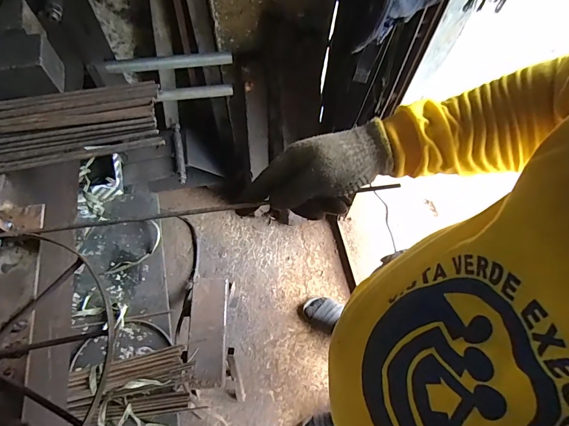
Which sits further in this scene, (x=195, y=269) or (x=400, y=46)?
(x=195, y=269)

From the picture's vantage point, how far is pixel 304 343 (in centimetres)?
125.0

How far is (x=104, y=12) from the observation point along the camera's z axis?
0.970 meters

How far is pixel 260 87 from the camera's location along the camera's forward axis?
3.292 feet

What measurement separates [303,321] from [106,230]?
0.703 m

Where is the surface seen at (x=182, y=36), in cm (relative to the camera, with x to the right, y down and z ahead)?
(-27.8, -48.2, 98.7)

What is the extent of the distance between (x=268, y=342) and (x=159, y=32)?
3.336 ft

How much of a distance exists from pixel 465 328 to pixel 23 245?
395 mm

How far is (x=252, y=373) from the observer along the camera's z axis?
120.4cm

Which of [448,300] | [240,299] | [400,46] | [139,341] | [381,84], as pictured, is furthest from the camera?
[240,299]

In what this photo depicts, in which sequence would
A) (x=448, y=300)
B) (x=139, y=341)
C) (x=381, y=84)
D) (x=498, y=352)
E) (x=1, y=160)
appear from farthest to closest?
(x=139, y=341), (x=381, y=84), (x=1, y=160), (x=448, y=300), (x=498, y=352)

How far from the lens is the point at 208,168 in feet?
4.239

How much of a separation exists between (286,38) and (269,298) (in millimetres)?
844

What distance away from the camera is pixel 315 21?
97.1 centimetres

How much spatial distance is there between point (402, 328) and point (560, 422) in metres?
0.119

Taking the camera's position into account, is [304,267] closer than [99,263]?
No

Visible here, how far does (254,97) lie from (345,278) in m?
0.723

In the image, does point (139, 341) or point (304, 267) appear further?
point (304, 267)

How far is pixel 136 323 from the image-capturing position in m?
0.867

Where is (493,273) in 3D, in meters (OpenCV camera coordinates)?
(0.129, 0.037, 0.224)

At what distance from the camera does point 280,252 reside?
137.3 centimetres

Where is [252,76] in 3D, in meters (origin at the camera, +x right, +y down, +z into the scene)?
(-0.087, -0.367, 0.978)

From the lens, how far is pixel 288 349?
4.082 feet
